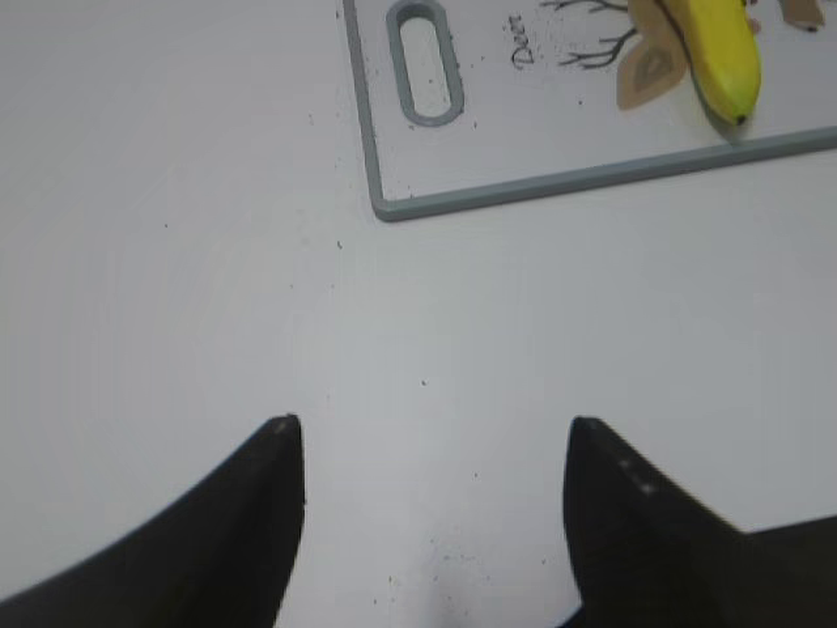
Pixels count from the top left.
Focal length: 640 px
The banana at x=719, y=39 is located 35.6 centimetres from the end effector's fingertips.
